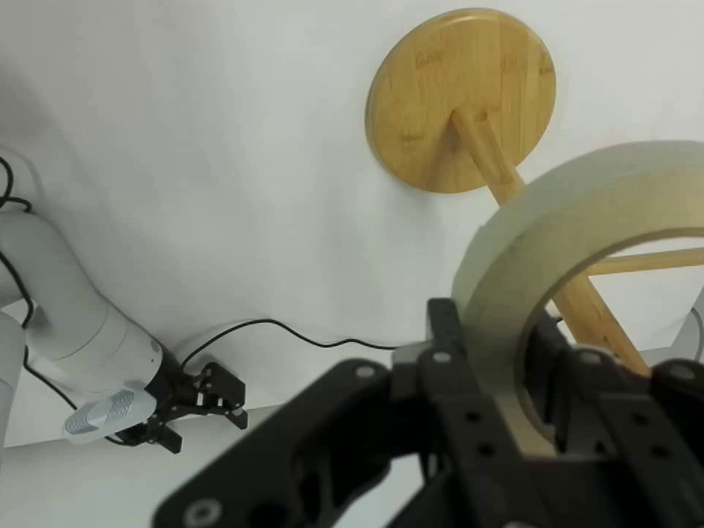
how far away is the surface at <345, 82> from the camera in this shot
I'd estimate 0.434 m.

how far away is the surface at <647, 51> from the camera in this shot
I'd estimate 0.446 m.

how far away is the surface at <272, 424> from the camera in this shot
I'd estimate 0.103 m.

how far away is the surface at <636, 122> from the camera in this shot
I'd estimate 0.491 m.

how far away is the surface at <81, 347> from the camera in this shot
I'd estimate 0.520 m.

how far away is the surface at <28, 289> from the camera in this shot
I'd estimate 0.470 m.

